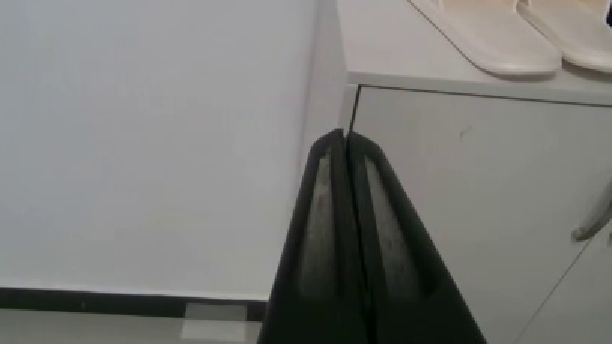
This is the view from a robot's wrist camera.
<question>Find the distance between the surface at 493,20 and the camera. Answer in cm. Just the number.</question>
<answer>32.4</answer>
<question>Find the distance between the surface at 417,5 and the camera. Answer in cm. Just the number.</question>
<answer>35.1</answer>
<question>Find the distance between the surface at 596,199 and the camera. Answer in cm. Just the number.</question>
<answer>35.2</answer>
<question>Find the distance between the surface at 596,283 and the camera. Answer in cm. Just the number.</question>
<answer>41.9</answer>
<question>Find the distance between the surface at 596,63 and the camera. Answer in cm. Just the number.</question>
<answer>29.3</answer>
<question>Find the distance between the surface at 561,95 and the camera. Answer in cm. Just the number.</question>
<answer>29.3</answer>
